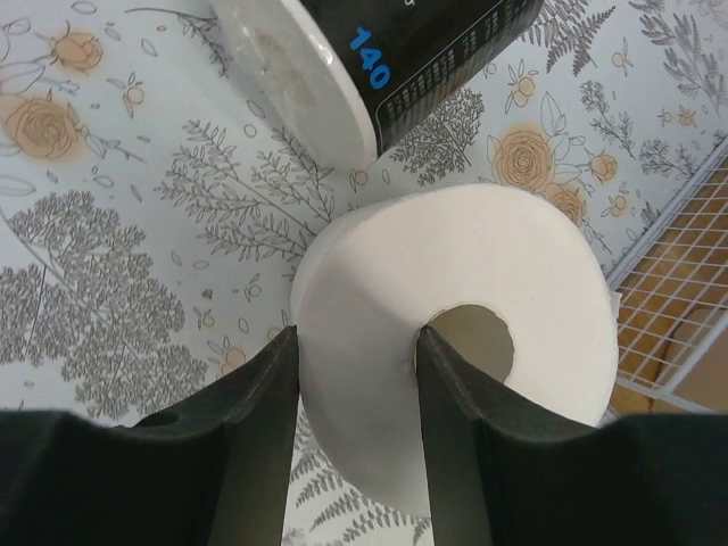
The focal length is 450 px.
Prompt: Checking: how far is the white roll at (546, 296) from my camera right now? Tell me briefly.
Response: From where the picture was taken, the white roll at (546, 296) is about 14.5 centimetres away.

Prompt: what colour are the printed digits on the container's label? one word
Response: Blue

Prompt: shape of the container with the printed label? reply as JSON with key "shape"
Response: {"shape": "cylinder"}

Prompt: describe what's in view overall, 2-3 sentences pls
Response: A gripper's two dark fingers are at a pale roll with a hollow core, with one finger over the core opening. Behind it is a cylindrical container with a dark printed label, lying on a surface with a floral and leaf pattern. A wire rack or basket is at the right edge.

